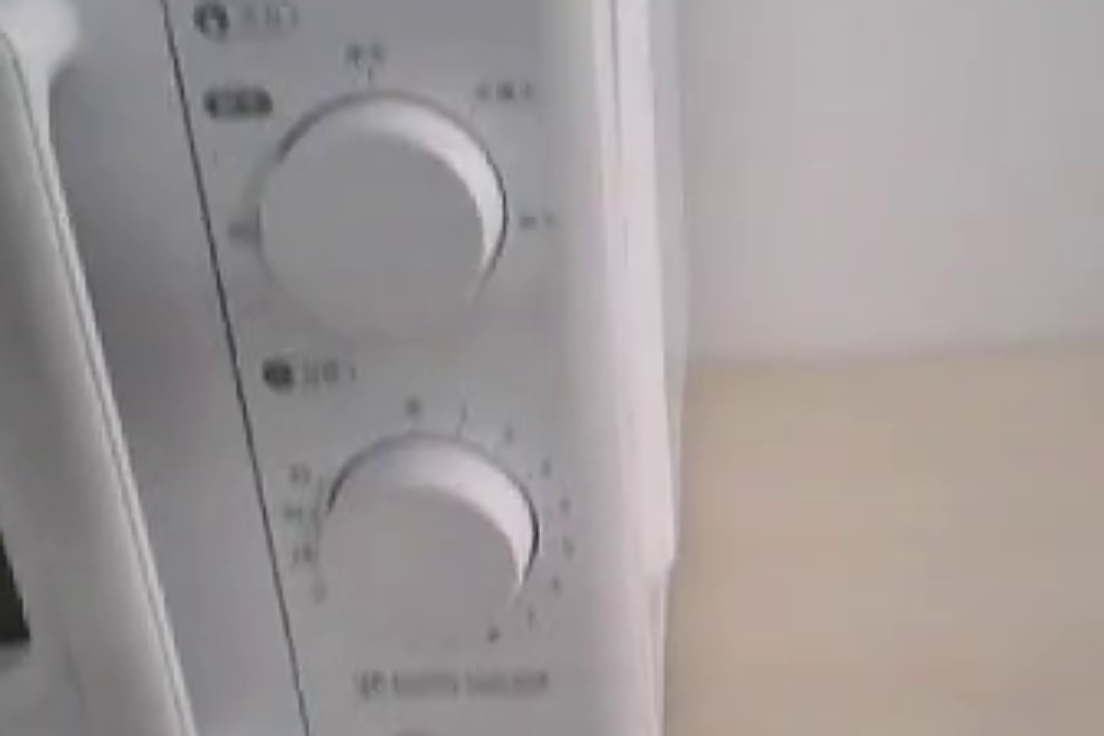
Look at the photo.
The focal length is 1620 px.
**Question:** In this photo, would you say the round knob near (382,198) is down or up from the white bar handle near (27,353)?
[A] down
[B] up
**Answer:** [B] up

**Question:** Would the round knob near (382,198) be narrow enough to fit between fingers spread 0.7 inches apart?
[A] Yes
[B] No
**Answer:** [B] No

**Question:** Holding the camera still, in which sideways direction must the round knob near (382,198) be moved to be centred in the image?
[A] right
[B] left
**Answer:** [A] right

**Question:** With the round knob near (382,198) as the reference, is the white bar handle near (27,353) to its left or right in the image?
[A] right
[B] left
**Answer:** [B] left

